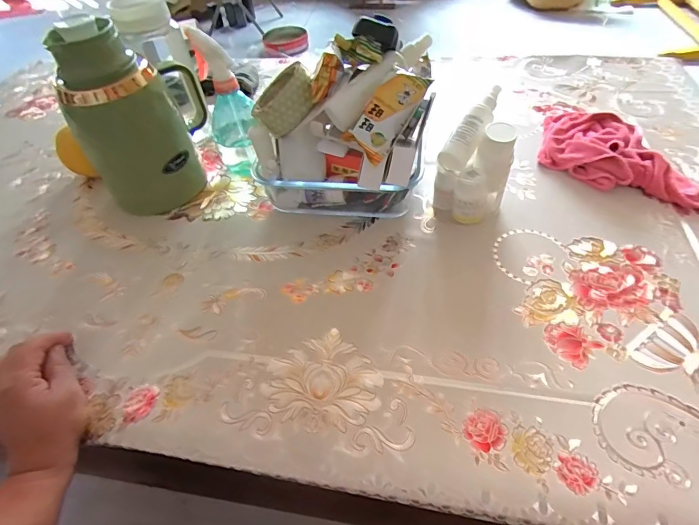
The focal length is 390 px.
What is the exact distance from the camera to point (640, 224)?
0.473m

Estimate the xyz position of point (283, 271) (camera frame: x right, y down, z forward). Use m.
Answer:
(-0.079, 0.010, 0.473)

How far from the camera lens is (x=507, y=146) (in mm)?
448

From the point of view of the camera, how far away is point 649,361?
36.9 cm

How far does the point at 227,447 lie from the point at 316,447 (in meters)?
0.079

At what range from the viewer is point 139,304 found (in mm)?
455

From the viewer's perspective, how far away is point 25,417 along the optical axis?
0.347 metres

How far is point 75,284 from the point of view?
48.3cm

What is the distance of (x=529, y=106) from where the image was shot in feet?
2.170

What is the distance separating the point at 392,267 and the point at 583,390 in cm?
22.2

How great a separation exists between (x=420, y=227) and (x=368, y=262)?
8.8 cm

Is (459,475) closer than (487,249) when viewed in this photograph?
Yes

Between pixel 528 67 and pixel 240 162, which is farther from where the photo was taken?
pixel 528 67

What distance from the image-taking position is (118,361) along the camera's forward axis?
408 mm

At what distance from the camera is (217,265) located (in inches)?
19.18

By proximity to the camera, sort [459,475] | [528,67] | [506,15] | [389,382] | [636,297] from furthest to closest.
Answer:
[506,15] → [528,67] → [636,297] → [389,382] → [459,475]

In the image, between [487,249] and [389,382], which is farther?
[487,249]

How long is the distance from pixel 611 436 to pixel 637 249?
0.230m

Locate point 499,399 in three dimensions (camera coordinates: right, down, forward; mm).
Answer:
(136, 124, 357)

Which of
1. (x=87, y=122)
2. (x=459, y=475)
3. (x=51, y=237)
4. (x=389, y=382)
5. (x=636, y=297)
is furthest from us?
(x=51, y=237)

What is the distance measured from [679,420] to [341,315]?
311 mm

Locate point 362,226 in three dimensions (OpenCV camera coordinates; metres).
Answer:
(0.017, -0.047, 0.510)

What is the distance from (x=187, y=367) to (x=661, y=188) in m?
0.596
